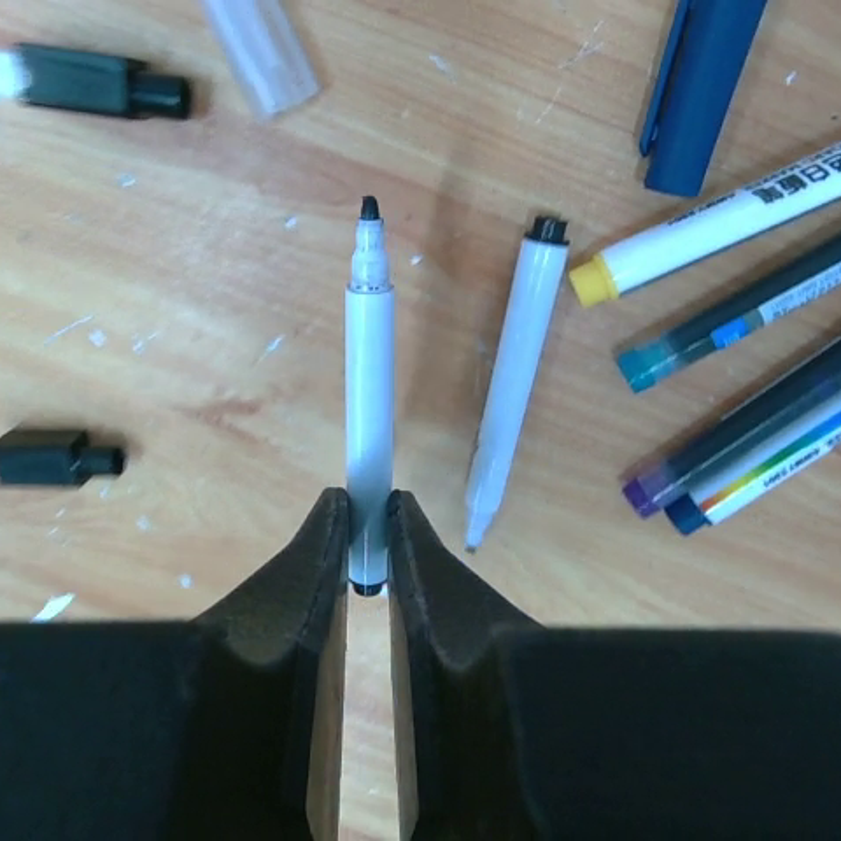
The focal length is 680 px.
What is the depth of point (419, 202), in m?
0.150
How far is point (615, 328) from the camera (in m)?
0.155
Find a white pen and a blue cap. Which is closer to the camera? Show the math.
White pen: pixel (542, 261), depth ≈ 14.3 cm
Blue cap: pixel (713, 30), depth ≈ 12.2 cm
Compare the depths: 12.2 < 14.3
Closer: blue cap
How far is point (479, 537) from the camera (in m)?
0.175
